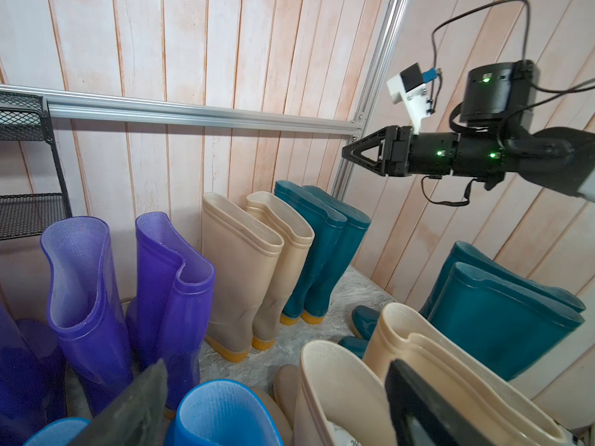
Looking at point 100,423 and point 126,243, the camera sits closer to point 100,423.
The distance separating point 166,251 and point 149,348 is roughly thirteen centimetres.
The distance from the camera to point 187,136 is forty-nine centimetres.
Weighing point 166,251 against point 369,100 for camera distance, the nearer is point 166,251.
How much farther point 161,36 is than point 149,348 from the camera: eight centimetres.
